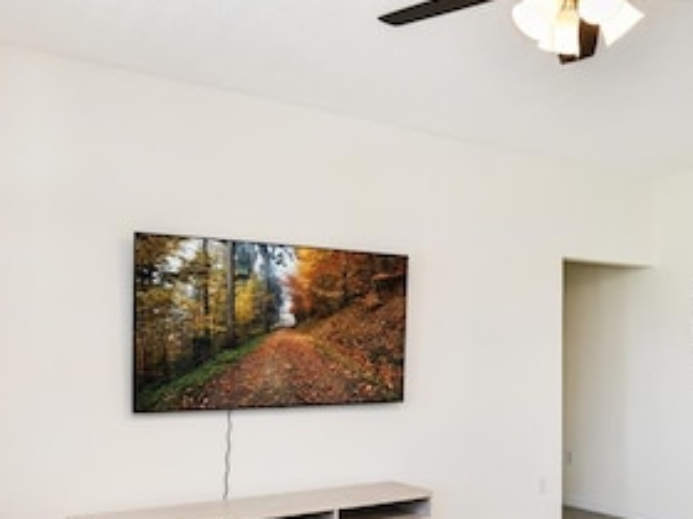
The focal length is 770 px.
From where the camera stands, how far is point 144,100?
13.1 ft

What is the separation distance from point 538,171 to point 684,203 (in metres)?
1.28

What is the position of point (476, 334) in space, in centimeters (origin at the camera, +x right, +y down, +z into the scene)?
(84, 49, 481)

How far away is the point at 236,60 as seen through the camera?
12.4ft

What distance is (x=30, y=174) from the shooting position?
12.2ft

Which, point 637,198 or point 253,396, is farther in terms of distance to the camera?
point 637,198

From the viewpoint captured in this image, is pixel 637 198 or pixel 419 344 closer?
pixel 419 344

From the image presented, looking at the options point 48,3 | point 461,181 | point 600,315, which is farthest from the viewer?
point 600,315

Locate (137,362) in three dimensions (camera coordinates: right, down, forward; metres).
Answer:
(-0.97, 0.50, 3.73)

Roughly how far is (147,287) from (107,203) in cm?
44

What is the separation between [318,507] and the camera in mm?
3642

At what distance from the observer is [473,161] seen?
4938 millimetres

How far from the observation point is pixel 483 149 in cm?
498

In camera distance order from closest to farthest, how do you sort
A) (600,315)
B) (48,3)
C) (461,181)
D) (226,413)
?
(48,3) < (226,413) < (461,181) < (600,315)

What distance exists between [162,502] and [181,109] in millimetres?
1947

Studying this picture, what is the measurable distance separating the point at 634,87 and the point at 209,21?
2079mm

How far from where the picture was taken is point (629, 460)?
577cm

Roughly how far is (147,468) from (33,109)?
172cm

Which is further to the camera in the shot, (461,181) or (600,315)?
(600,315)

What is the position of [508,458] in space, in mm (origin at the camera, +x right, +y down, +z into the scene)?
(1068, 1307, 4829)

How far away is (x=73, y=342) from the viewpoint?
3694mm

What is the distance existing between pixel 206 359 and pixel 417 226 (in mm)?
1548

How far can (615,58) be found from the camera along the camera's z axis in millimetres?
3559
